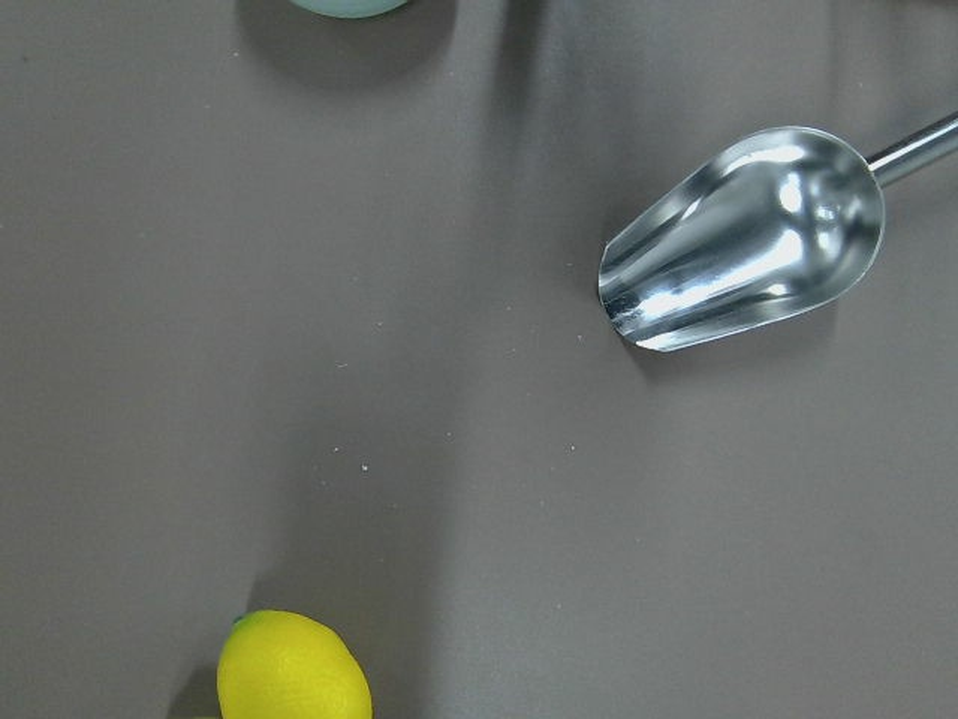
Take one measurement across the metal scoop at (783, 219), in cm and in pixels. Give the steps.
Real span ~ 9.8 cm
Opposite edges: (755, 133), (813, 308)
Span in the image = sqrt((813 - 755)**2 + (308 - 133)**2) = 184 px
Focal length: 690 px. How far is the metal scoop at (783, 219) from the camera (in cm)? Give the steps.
Distance from the camera = focal length * real span / span in the image = 690 * 9.8 / 184 = 36.8 cm
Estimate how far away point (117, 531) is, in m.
0.394
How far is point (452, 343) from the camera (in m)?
0.400
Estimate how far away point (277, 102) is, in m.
0.417
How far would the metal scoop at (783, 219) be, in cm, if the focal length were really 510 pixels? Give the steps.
Distance from the camera = focal length * real span / span in the image = 510 * 9.8 / 184 = 27.2 cm
